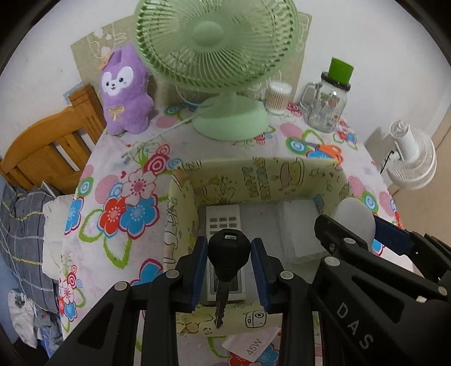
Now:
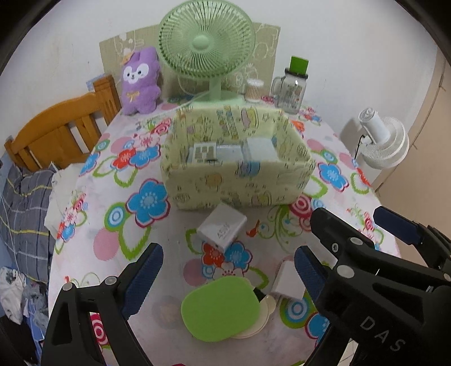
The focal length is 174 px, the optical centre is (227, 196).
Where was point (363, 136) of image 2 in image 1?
[392, 152]
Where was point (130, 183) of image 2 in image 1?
[125, 263]
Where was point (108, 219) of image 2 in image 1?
hidden
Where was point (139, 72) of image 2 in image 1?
[121, 80]
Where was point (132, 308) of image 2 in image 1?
on the gripper
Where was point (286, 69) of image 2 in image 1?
[323, 75]
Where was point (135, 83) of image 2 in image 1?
[117, 95]
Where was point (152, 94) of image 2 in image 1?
[141, 108]
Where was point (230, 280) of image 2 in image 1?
out of view
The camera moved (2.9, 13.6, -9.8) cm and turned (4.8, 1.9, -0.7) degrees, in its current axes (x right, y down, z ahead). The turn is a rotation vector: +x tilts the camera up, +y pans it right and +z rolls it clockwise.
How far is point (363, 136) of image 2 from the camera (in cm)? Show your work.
In image 1: (392, 152)
Lens distortion: too large to triangulate
Depth ≈ 55.4 cm
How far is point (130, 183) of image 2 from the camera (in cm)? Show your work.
In image 1: (125, 263)
Lens distortion: too large to triangulate
Depth ≈ 29.2 cm
